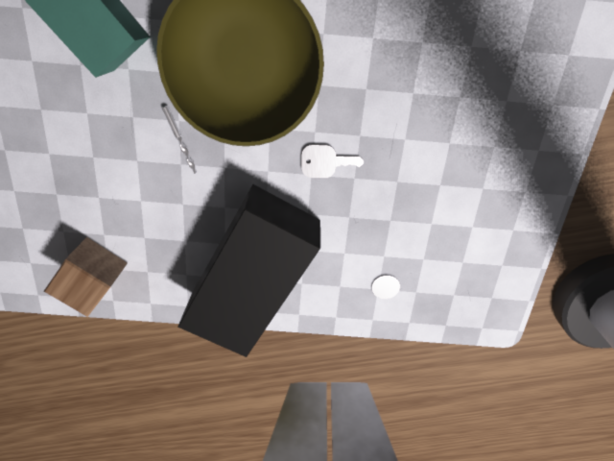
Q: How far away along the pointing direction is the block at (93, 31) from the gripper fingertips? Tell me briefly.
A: Looking down the gripper's axis, the fingertips are behind the block at (93, 31) by 24.0 centimetres.
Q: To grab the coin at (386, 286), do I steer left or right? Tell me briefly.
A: Measured against the claw, the coin at (386, 286) lies right.
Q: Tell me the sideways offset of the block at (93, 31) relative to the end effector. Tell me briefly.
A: Relative to the jaws, the side-to-side position of the block at (93, 31) is 14.9 centimetres left.
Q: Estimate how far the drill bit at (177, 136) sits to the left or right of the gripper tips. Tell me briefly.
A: Taken left-right from the claw, the drill bit at (177, 136) is located 11.2 centimetres left.
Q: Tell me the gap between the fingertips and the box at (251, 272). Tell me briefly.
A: The gap between the jaw tips and the box at (251, 272) is about 25.8 centimetres.
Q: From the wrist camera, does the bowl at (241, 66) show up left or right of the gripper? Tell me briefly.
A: Relative to the gripper, the bowl at (241, 66) is on the left.
